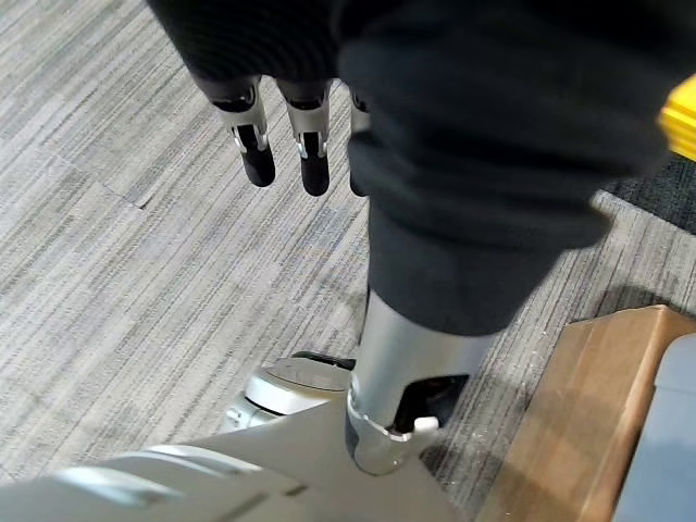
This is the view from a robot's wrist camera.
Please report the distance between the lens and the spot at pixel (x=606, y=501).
37.6 cm

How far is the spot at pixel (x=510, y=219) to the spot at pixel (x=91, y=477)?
14.7 cm

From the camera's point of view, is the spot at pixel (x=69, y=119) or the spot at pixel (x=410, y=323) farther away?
the spot at pixel (x=69, y=119)

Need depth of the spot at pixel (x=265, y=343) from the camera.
53.2 cm

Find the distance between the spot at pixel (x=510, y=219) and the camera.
6.0 cm

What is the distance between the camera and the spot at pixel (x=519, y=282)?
7.0 cm

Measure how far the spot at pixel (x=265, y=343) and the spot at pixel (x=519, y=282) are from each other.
51.0 cm

